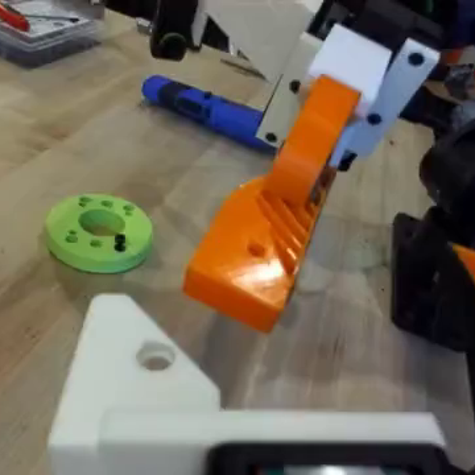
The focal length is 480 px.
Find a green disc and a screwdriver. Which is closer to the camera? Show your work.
Green disc: pixel (99, 232), depth ≈ 42.1 cm
Screwdriver: pixel (201, 110), depth ≈ 63.2 cm
Compare the depths: 42.1 < 63.2
Answer: green disc
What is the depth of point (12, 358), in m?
0.309
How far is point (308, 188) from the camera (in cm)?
19.9
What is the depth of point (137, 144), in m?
0.573
